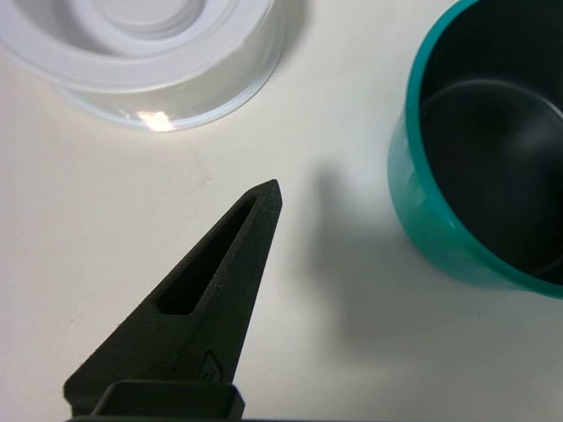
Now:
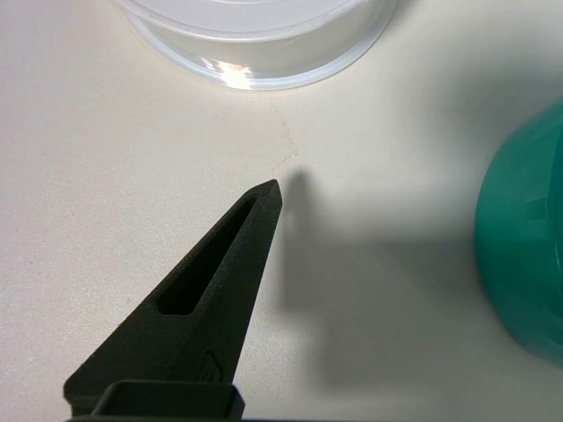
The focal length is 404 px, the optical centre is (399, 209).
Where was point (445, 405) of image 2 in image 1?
[366, 373]
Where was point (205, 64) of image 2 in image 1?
[123, 115]
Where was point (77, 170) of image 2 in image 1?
[20, 217]
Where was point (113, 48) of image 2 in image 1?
[44, 113]
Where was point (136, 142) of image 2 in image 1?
[70, 187]
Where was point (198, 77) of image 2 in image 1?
[120, 127]
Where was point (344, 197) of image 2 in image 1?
hidden
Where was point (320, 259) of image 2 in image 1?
hidden
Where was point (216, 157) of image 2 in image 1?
[142, 191]
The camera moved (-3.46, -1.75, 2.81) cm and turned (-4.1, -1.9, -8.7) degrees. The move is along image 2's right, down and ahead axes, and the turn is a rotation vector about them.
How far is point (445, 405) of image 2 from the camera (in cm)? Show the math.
Same point in image 1: (366, 373)
Lens distortion: small
Corrected for the turn = (366, 373) rotated by (4.1, 1.9, 8.7) degrees = (359, 334)
Disparity in x = 359 - 445 = -86 px
Pixels from centre = 359 - 399 = -40 px
Depth = (focal length * move right - pixels from centre * move ahead) / disparity = (404 * (-3.46) - (-40) * 2.81) / (-86) = (-1397.84 - (-112.4)) / (-86) = -1285.44 / (-86) = 14.9 cm
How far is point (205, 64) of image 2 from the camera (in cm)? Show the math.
Same point in image 1: (123, 115)
Lens distortion: small
Corrected for the turn = (123, 115) rotated by (4.1, 1.9, 8.7) degrees = (156, 46)
Disparity in x = 156 - 205 = -49 px
Pixels from centre = 156 - 399 = -243 px
Depth = (focal length * move right - pixels from centre * move ahead) / disparity = (404 * (-3.46) - (-243) * 2.81) / (-49) = (-1397.84 - (-682.83)) / (-49) = -715.01 / (-49) = 14.6 cm
